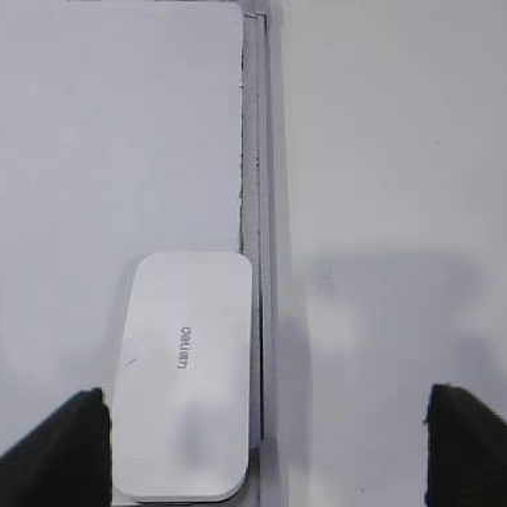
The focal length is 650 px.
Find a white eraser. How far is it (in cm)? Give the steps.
Pixel: (181, 402)
Opposite edges: (117, 376), (249, 378)
Apparent span = √((249 − 117)² + (378 − 376)²) = 132 px
Physical span ≈ 6.0 cm
Distance = focal length × physical span ÷ apparent span = 650 × 6.0 ÷ 132 = 29.5 cm
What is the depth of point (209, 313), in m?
0.314
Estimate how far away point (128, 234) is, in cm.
38.5
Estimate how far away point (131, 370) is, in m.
0.294
